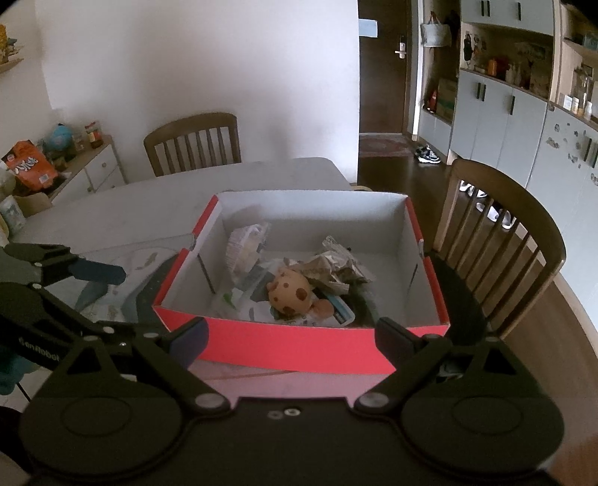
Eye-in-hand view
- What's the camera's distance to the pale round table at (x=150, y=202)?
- Roughly 62.8 cm.
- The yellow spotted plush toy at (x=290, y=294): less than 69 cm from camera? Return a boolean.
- True
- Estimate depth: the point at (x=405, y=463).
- Roughly 3.6 cm.
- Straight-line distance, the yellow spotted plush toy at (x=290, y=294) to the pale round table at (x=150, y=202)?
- Roughly 52.2 cm.
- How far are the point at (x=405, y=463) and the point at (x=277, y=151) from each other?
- Roughly 146.1 cm.
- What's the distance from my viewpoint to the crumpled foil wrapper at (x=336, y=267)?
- Roughly 33.0 cm.
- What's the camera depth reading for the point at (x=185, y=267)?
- Roughly 29.7 cm.
